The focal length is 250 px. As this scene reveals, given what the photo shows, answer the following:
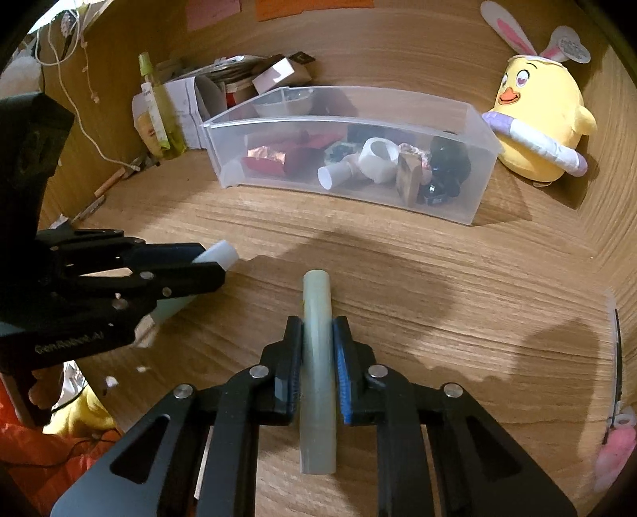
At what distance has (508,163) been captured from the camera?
213 millimetres

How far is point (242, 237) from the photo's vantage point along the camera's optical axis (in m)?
0.192

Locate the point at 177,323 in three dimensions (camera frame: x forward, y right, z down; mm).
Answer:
(144, -92, 39)

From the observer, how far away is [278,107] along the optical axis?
0.289 meters

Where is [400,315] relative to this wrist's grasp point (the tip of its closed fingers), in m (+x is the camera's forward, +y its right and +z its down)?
(0.004, 0.048, -0.007)

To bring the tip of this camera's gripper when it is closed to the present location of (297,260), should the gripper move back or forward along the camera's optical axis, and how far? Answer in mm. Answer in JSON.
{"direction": "forward", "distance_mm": 40}

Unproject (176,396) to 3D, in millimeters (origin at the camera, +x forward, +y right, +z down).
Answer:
(61, -44, 42)

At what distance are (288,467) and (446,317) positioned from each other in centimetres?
11.8

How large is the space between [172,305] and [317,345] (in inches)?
3.56

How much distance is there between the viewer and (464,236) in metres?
0.167

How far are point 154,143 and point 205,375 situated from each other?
1.438 feet

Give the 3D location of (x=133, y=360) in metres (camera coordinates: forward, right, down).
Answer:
(0.125, -0.123, 0.066)

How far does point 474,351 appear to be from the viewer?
0.362 feet

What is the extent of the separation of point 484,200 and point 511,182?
3.26 inches

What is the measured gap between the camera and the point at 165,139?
33.3cm

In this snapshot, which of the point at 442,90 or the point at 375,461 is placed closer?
the point at 375,461

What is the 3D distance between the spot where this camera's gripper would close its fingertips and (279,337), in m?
0.021

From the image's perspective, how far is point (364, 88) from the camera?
0.242m

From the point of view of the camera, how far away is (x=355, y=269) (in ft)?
0.521

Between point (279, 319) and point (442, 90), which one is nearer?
point (279, 319)

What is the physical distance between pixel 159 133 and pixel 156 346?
1.245 ft

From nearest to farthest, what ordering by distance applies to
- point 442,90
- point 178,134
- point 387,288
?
point 387,288 → point 442,90 → point 178,134

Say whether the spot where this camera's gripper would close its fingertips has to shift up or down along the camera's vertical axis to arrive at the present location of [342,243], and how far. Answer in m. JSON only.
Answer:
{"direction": "up", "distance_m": 0.051}

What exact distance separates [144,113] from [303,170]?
0.361m

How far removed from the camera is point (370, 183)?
0.611 ft

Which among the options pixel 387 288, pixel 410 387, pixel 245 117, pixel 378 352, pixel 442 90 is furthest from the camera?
pixel 442 90

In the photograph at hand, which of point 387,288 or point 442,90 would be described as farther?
point 442,90
